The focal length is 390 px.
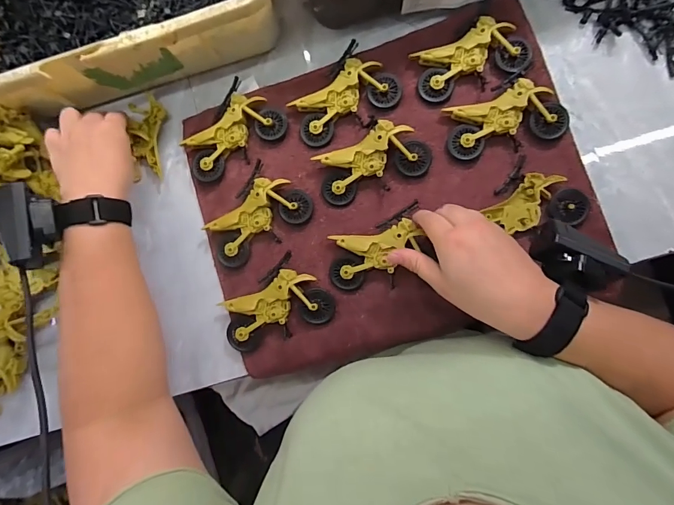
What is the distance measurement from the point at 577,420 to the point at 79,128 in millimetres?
503

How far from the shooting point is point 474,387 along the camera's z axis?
0.967 ft

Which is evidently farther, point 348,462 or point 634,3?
point 634,3

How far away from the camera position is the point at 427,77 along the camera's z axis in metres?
0.414

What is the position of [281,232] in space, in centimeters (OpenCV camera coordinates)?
(-6.1, -2.2, 43.1)

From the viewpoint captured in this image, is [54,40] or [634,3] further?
[54,40]

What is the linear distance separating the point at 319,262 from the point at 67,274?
0.763 feet

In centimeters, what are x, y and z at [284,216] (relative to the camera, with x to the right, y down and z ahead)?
(-5.8, -3.9, 42.4)

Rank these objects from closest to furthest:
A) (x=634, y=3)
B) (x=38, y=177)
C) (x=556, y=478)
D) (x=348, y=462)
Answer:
(x=556, y=478) < (x=348, y=462) < (x=634, y=3) < (x=38, y=177)

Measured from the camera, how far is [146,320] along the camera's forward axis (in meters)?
0.369

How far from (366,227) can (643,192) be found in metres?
0.285

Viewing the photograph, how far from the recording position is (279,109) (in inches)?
17.08

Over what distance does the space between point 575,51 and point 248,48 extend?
0.354 m

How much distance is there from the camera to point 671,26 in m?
0.397

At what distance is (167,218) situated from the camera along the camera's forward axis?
17.93 inches

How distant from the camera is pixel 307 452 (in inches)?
11.24

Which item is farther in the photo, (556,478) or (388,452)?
(388,452)

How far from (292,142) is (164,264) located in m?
0.206

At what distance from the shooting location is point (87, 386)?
31.4 cm

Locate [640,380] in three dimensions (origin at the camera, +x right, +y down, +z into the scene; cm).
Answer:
(24.1, 10.2, 30.8)

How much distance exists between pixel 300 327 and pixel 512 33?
1.251 ft

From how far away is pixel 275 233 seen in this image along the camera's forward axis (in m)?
0.431

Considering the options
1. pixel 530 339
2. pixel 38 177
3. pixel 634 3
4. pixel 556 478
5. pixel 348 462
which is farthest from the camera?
pixel 38 177
